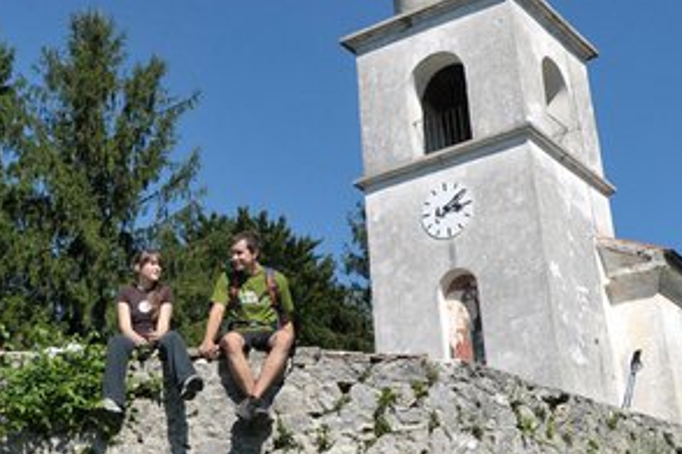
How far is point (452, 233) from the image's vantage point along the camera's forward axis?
22.4 metres

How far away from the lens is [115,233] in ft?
83.1

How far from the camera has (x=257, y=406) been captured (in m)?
10.2

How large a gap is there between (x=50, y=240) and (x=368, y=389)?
14479 millimetres

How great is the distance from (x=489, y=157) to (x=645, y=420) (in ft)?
29.6

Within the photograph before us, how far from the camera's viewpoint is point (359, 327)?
3341 cm

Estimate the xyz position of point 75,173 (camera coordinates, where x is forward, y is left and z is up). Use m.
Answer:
(25.23, 5.28, 1.08)

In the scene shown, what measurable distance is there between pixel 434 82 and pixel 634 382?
23.9 ft

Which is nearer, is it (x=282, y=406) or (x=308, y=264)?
(x=282, y=406)

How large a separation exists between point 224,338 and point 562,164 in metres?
14.0

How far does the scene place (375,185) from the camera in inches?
938

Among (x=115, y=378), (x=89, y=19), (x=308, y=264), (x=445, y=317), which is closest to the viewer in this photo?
(x=115, y=378)

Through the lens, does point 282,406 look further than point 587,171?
No

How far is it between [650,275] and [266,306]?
13386mm

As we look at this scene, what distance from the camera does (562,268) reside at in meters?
21.4

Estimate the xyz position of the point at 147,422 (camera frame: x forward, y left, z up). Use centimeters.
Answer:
(1023, 154, -156)

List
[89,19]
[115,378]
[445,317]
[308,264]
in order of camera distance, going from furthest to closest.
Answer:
[308,264]
[89,19]
[445,317]
[115,378]

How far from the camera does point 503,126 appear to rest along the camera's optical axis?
22786 millimetres

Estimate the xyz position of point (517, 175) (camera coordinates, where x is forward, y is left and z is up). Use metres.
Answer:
(22.01, -3.15, 0.91)

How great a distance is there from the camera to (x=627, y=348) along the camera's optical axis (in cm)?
2248

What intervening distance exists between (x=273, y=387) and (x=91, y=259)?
1471 cm

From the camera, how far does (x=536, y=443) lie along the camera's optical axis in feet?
40.6

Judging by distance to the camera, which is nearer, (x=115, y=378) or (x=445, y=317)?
(x=115, y=378)
